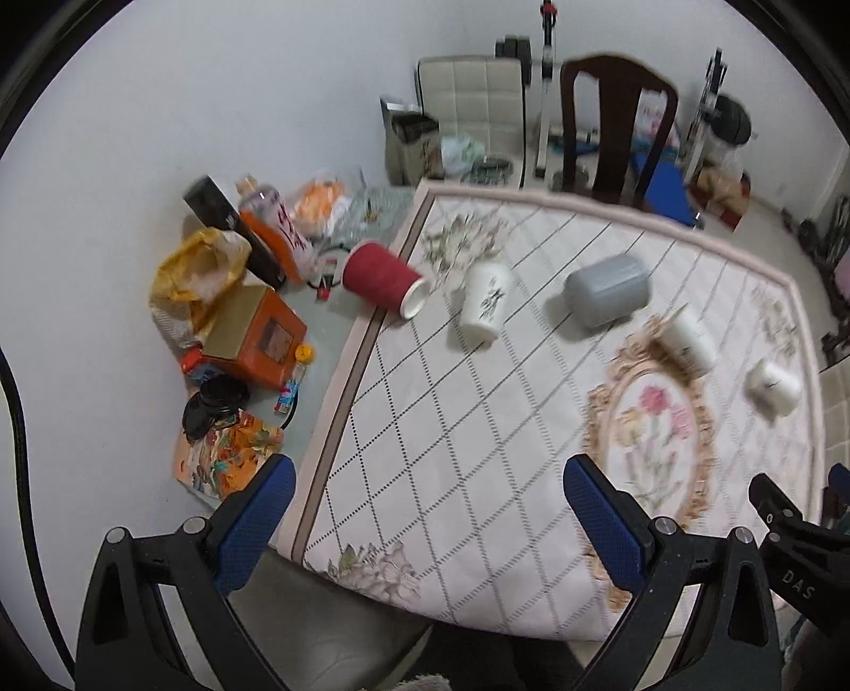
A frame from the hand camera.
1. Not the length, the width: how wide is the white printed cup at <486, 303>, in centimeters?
5.5
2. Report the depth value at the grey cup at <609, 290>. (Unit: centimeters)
35.7
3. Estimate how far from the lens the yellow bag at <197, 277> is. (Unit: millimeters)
378
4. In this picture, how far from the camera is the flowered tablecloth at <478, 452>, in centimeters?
37.9
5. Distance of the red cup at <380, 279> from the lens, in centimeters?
42.9
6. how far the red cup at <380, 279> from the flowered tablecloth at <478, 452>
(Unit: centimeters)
25.7
